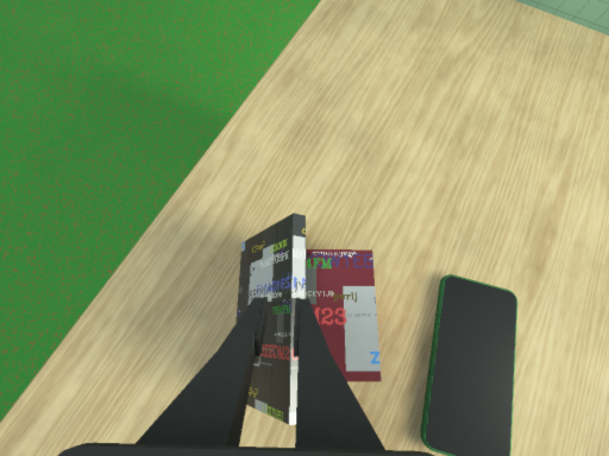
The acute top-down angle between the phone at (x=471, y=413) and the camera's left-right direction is 75°.
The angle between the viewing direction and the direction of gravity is 19°.
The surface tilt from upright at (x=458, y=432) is 90°.
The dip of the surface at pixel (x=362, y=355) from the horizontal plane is 0°.
